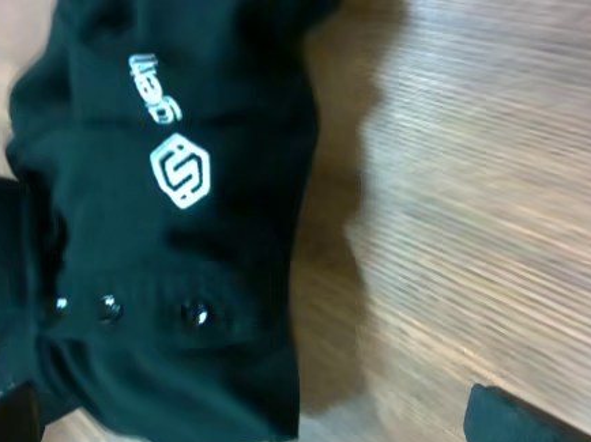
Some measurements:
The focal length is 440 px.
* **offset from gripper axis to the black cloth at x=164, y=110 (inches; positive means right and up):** (-1.3, 2.0)
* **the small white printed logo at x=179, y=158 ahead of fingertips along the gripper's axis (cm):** 7.5
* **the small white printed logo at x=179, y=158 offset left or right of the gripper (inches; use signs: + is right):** -1.1
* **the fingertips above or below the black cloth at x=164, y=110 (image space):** below
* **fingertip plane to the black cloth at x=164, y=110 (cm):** 7.9
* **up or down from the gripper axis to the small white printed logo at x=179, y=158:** up
